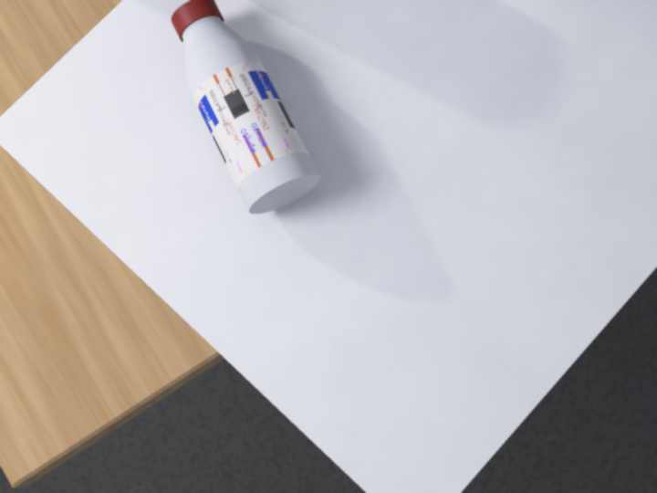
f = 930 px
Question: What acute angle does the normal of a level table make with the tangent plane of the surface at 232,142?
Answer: 49 degrees

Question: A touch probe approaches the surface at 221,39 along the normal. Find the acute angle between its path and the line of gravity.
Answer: 28 degrees

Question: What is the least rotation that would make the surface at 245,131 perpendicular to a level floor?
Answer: 76 degrees

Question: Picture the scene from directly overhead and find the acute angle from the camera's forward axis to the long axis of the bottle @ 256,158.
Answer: 25 degrees

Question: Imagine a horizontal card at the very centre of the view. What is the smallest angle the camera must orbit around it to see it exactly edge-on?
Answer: 78 degrees

